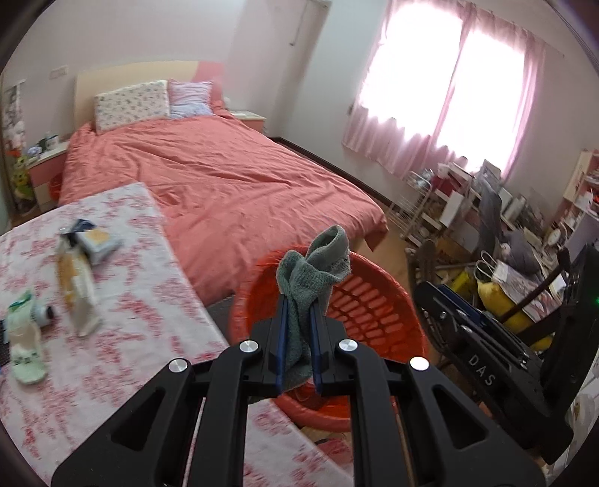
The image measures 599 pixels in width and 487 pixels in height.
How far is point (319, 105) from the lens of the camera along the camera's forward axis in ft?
8.167

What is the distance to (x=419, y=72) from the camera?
61.32 inches

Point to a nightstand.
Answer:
(40, 168)

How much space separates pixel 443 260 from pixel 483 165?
2.972 ft

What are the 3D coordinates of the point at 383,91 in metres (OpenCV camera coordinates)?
(0.886, -1.601, 1.912)

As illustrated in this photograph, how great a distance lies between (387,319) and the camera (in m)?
0.369

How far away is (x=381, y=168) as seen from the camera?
7.561ft

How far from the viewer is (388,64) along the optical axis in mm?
1724

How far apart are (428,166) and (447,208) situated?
577 mm

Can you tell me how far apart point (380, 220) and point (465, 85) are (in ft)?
5.697

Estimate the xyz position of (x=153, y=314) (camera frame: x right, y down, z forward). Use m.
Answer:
(-0.156, 0.074, 0.205)

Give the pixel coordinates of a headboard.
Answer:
(131, 80)

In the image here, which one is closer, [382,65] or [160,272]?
[160,272]

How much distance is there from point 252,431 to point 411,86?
8.494 ft

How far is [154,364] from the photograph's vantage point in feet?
0.546

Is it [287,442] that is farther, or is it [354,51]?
[354,51]

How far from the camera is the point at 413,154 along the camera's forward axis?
6.290 ft

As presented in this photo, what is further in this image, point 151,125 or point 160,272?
point 151,125

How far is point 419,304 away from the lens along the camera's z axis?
156mm
